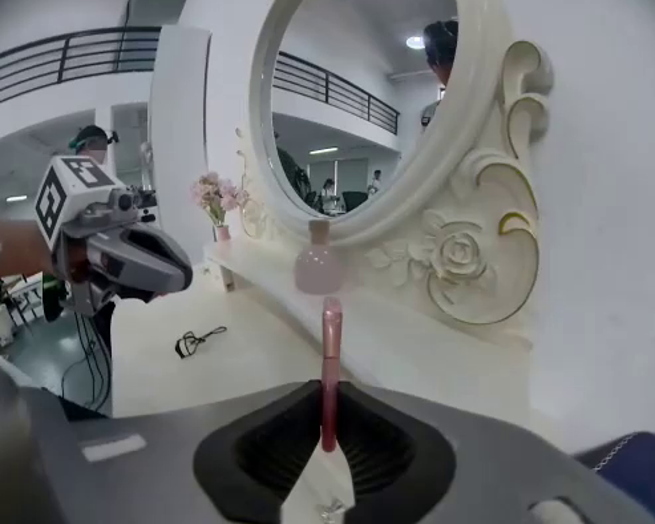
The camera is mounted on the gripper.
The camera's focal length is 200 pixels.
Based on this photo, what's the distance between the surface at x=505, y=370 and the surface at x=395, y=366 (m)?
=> Roughly 0.126 m.
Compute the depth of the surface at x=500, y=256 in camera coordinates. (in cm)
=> Around 16.6 cm.
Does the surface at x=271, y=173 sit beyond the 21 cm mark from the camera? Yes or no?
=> yes
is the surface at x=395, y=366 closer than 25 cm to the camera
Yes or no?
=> yes
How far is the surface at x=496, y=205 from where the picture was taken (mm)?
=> Looks like 165 mm.
